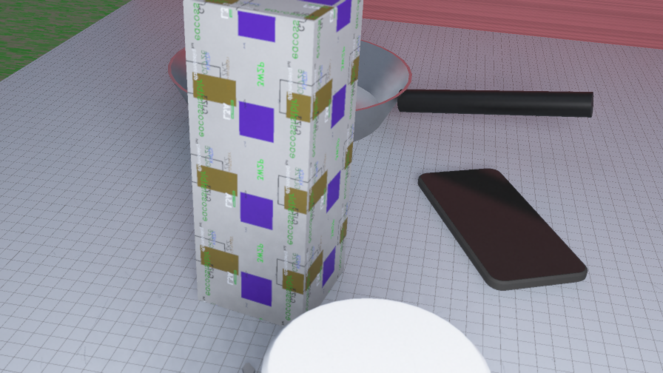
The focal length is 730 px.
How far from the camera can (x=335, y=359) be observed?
0.234 m

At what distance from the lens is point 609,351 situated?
0.450 m

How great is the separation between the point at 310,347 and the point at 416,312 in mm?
42

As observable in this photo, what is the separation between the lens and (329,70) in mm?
389

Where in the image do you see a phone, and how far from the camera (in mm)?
(500, 230), 549 mm

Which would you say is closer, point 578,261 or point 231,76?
point 231,76

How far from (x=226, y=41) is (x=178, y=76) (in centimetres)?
35.5

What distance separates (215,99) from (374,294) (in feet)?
0.576

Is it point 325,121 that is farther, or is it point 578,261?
point 578,261

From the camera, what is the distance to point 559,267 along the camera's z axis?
1.677 feet

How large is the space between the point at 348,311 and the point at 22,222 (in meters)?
0.370

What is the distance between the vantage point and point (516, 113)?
646 mm

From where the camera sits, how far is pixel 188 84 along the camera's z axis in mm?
399

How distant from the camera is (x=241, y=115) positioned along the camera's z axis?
394 millimetres

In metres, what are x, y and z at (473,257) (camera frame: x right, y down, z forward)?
(0.101, 0.051, 0.519)

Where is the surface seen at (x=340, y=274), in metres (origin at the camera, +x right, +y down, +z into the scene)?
(0.006, 0.060, 0.501)

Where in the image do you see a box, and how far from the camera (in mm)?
(271, 149), 397 mm

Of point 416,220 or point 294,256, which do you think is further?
point 416,220

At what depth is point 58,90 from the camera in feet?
2.483
